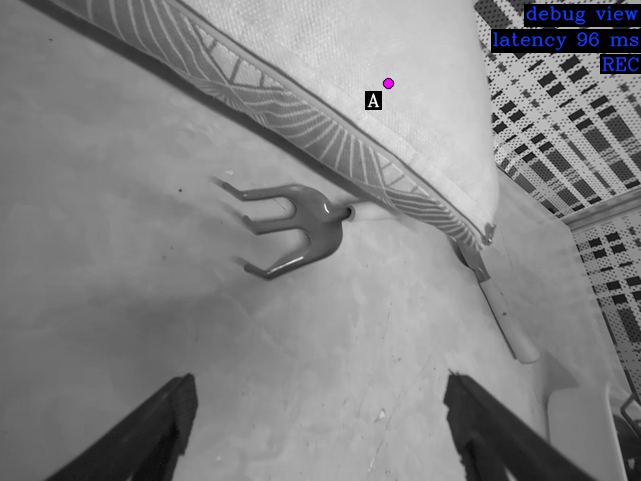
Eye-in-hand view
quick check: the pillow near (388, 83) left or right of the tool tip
right
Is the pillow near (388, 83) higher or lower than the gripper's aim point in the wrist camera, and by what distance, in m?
up by 0.092
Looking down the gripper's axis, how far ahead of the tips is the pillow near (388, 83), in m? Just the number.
0.116
